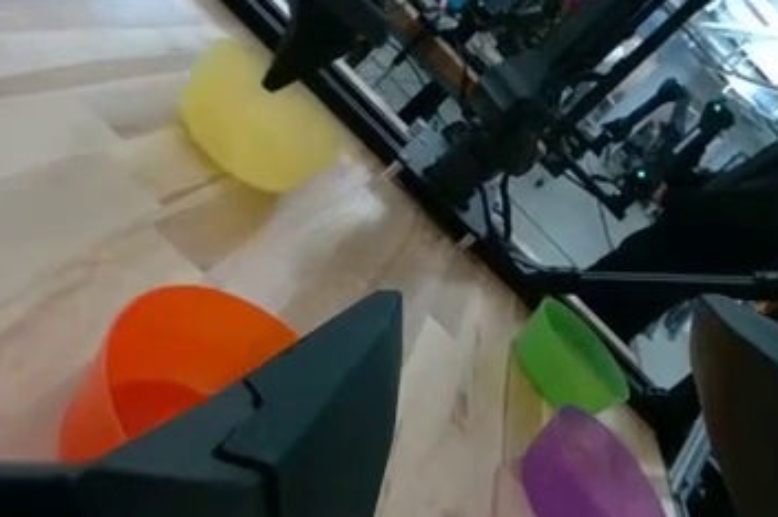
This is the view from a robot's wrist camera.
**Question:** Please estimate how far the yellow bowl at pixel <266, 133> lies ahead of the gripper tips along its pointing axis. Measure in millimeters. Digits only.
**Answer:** 386

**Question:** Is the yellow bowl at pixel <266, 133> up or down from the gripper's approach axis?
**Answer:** down

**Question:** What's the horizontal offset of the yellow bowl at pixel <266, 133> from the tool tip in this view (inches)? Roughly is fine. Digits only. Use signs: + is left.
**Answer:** 7

